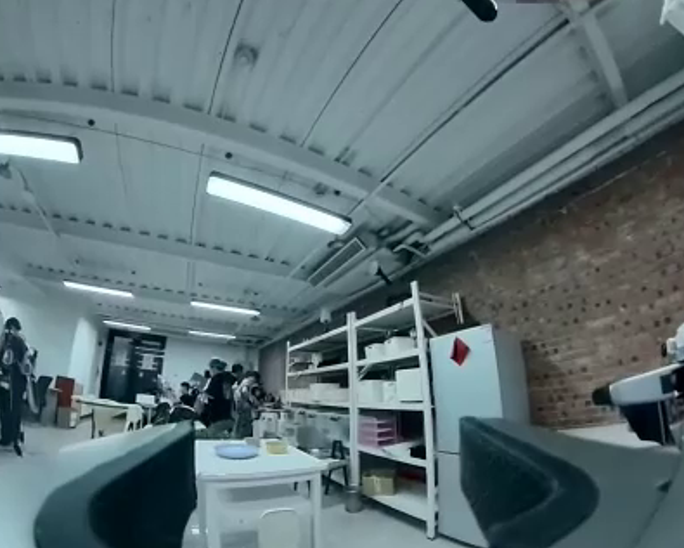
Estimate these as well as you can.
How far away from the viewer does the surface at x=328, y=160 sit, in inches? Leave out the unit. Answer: 82.3
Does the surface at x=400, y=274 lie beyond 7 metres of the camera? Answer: no
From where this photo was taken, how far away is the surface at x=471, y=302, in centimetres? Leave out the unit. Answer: 241.0
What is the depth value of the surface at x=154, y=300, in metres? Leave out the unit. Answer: 4.497
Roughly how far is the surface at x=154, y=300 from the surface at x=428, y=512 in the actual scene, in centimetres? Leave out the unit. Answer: 548.3
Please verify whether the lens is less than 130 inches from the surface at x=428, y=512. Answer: yes
